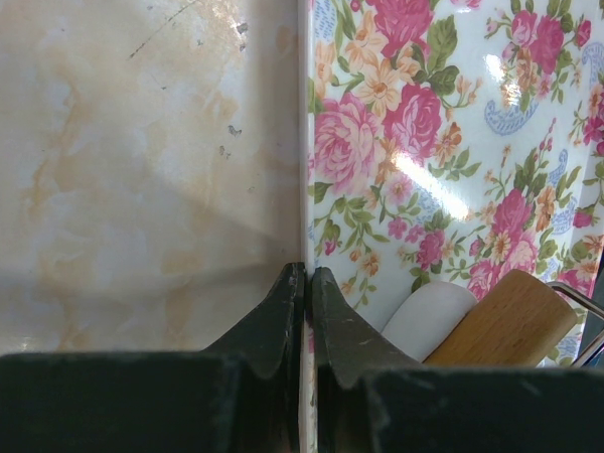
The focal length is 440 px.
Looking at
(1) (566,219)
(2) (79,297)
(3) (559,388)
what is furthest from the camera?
(1) (566,219)

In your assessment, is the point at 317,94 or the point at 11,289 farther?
the point at 317,94

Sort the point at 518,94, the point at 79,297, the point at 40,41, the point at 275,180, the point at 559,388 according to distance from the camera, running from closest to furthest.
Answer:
the point at 559,388 → the point at 40,41 → the point at 79,297 → the point at 275,180 → the point at 518,94

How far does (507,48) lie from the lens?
0.585 feet

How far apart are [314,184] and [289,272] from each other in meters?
0.030

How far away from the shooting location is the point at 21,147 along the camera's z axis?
0.099 m

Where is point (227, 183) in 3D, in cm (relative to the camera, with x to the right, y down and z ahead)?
(-2.2, -1.3, 13.0)

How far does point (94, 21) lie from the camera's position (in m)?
0.099

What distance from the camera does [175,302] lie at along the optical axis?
0.132m

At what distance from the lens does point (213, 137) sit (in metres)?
0.123

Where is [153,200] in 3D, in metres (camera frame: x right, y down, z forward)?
(-0.040, -0.007, 0.119)

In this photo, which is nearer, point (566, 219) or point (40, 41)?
point (40, 41)

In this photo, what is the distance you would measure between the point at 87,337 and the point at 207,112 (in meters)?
0.070

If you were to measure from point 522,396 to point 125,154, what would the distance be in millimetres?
106

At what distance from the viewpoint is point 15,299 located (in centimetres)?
10.7

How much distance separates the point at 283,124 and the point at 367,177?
0.039 metres

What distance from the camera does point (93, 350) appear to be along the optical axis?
0.400 feet

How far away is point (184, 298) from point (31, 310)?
0.131 ft

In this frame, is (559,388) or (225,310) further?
(225,310)

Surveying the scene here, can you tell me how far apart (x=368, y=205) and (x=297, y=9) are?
7.0 cm

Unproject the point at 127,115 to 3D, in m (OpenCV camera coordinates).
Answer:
(-0.044, -0.028, 0.109)

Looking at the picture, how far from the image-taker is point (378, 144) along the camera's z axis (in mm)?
154

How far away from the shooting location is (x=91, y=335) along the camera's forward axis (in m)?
0.120
